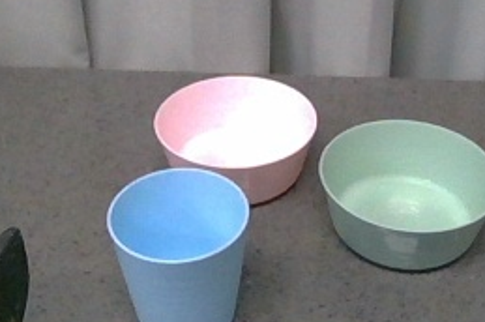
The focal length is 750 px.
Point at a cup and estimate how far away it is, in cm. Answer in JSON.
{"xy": [175, 221], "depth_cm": 45.1}
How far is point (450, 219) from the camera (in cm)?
51.7
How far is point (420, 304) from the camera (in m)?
0.457
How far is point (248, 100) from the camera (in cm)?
60.8
